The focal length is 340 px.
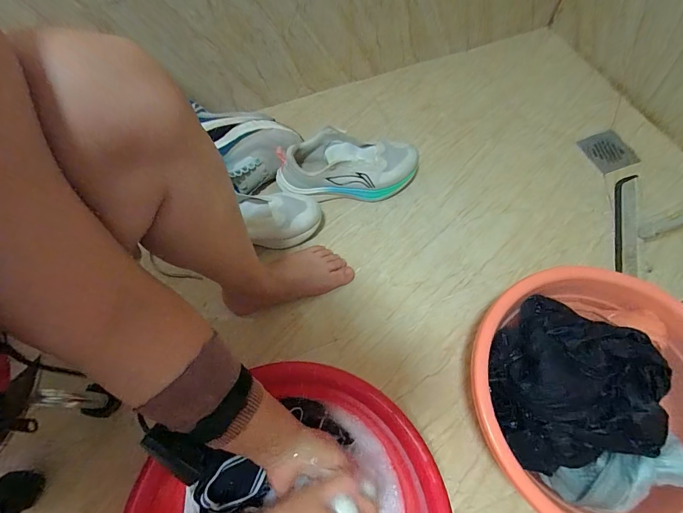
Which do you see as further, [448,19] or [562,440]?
[448,19]

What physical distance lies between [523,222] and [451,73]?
41.0 centimetres

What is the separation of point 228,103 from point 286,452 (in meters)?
0.75

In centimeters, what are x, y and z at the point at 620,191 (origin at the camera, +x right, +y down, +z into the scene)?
(54.9, -12.8, 67.4)

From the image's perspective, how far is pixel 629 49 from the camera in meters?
0.75

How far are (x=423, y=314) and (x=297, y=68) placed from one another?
0.63m

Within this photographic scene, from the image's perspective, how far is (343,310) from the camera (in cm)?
61.3

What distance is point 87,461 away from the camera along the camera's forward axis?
52.5 centimetres

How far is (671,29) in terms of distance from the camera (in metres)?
0.67

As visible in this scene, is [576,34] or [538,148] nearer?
[538,148]

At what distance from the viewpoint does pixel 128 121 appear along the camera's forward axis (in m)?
0.24

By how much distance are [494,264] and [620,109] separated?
51.7cm

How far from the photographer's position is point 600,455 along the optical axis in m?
0.43

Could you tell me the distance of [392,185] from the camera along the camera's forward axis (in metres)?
0.69

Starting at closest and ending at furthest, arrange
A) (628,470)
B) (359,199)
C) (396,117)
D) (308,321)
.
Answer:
(628,470)
(308,321)
(359,199)
(396,117)

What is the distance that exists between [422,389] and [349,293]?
0.660 ft

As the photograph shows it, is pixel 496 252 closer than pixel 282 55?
Yes

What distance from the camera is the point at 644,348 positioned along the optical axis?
1.483 ft

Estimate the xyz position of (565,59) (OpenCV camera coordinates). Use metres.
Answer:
(0.557, -0.489, 0.851)

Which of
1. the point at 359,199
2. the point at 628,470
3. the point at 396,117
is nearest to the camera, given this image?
the point at 628,470

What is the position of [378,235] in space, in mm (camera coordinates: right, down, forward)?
(72, -41, 677)

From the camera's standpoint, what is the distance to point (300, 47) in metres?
0.77

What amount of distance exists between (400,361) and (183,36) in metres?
0.72
